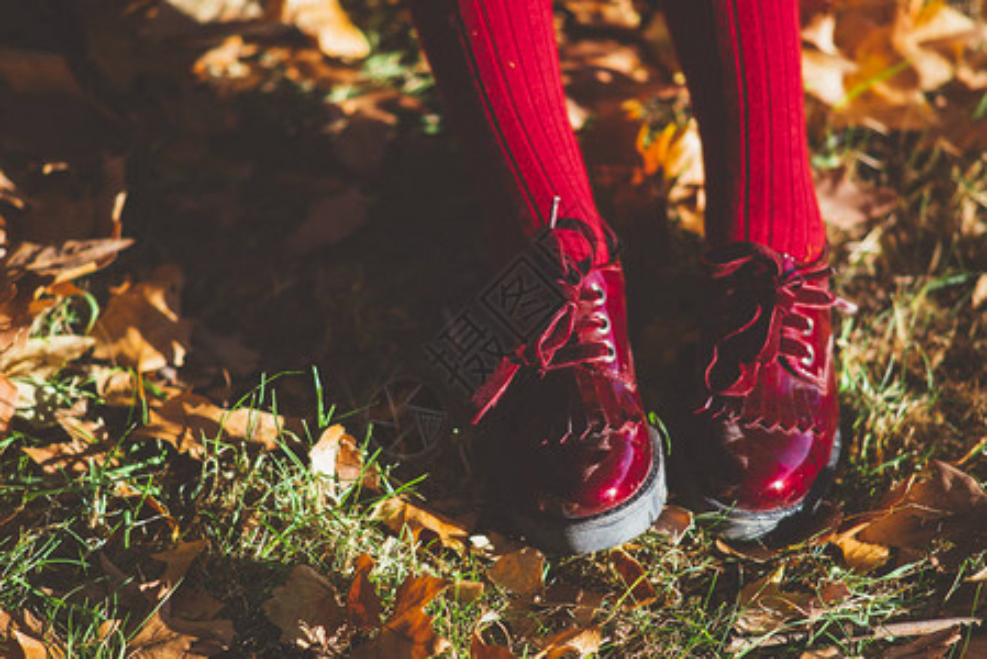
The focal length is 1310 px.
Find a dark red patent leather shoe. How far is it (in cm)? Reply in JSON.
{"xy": [570, 409], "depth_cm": 77.5}
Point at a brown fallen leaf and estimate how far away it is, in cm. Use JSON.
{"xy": [214, 425], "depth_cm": 81.7}
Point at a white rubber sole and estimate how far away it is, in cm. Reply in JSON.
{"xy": [603, 521], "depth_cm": 76.3}
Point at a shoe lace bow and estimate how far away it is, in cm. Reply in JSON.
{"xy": [559, 326], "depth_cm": 78.6}
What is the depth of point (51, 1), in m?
1.04
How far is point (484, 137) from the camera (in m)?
0.79
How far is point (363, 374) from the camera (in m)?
0.89
